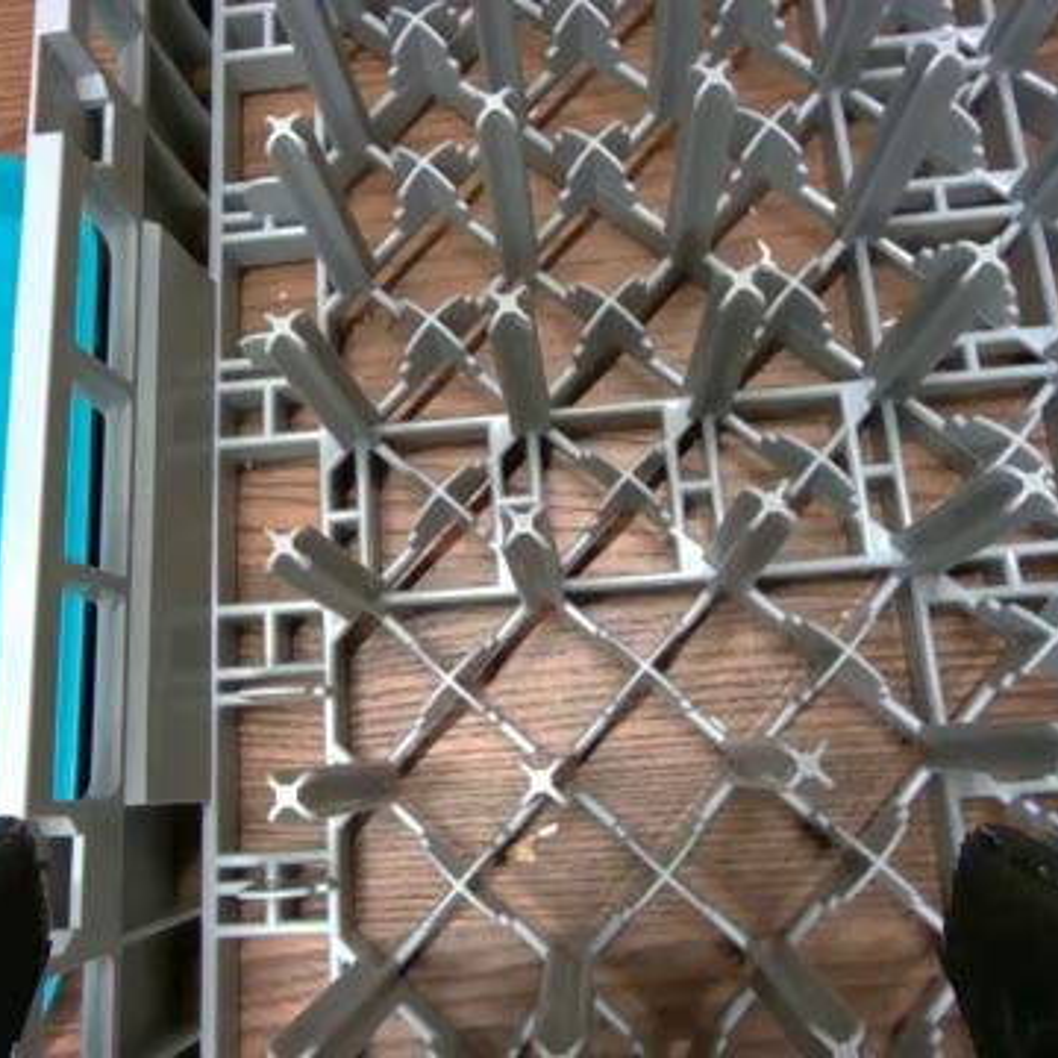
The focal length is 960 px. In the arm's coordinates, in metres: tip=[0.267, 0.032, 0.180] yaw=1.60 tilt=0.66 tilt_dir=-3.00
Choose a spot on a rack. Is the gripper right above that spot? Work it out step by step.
Rack: at (739, 442)
Going straight down, the gripper lands at: (550, 792)
Error right in the image ≈ 0.057 m
Error up in the image ≈ 0.102 m
Image right, in the arm's axes = (cos(yaw), sin(yaw)) = (cos(1.60), sin(1.60)) = (-0.029, 1.000)
Image up, in the arm's axes = (-sin(yaw), cos(yaw)) = (-1.000, -0.029)
Move = error right × image right + error up × image up = 0.057 × (-0.029, 1.000) + 0.102 × (-1.000, -0.029) = (-0.104, 0.054) m
Goal = tip + move = (0.267, 0.032) + (-0.104, 0.054) = (0.163, 0.086) m
Distance to move = √((-0.104)² + 0.054²) = 0.117 m
Lined up (within 0.02 m)? 0.117 ≥ 0.02, so no
